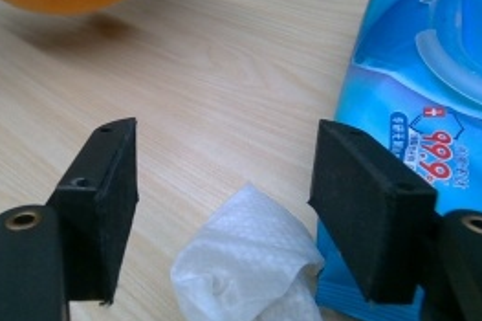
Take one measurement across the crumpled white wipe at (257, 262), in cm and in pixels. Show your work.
True span ~ 5.5 cm
Opposite edges: (175, 262), (321, 262)
Span in the image = 321 - 175 = 146 px
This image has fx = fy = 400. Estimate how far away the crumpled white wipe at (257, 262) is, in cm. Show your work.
Distance from the camera = focal length * true span / span in the image = 400 * 5.5 / 146 = 15.1 cm
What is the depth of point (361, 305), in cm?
13.5
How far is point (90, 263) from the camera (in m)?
0.073
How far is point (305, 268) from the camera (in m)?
0.141
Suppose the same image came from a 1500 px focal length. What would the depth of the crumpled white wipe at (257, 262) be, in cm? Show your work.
Distance from the camera = focal length * true span / span in the image = 1500 * 5.5 / 146 = 56.5 cm
